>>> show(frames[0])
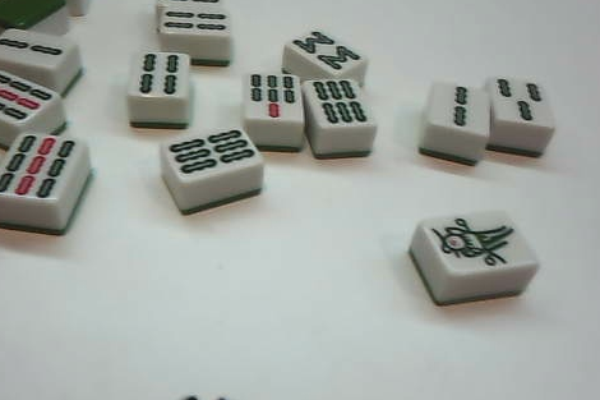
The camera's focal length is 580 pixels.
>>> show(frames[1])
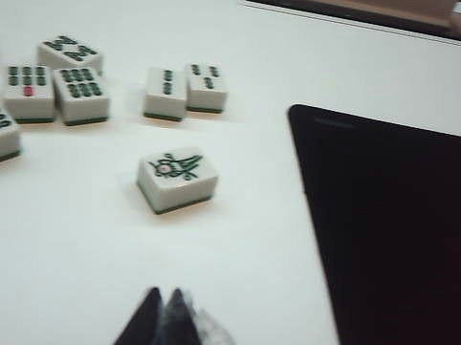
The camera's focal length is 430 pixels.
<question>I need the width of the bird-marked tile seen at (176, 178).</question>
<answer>49 mm</answer>
